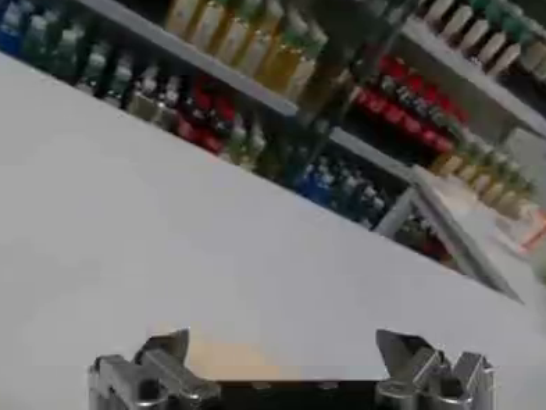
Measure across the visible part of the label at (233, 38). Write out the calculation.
Actual size ≈ 10.4 cm
Endpoints: (223, 59), (241, 23)
Size in the image = sqrt((241 - 223)^2 + (59 - 23)^2) = 40 px
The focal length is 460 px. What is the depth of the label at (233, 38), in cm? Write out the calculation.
Distance from the camera = focal length * actual size / size in the image = 460 * 10.4 / 40 = 119.6 cm
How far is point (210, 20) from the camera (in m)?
1.196
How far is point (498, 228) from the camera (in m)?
1.275
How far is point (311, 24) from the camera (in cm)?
134.0
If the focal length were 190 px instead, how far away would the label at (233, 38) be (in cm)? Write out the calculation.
Distance from the camera = focal length * actual size / size in the image = 190 * 10.4 / 40 = 49.4 cm
